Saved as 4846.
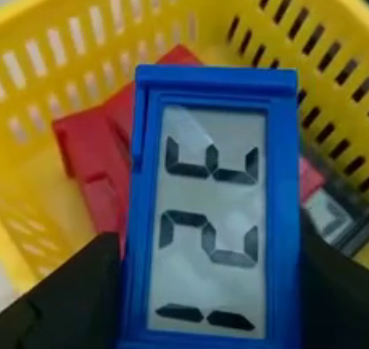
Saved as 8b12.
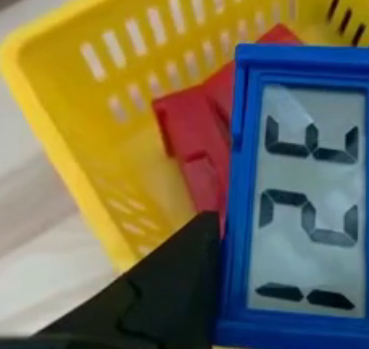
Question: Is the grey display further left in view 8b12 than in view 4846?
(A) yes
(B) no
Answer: B

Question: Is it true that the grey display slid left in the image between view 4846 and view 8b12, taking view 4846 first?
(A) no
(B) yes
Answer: A

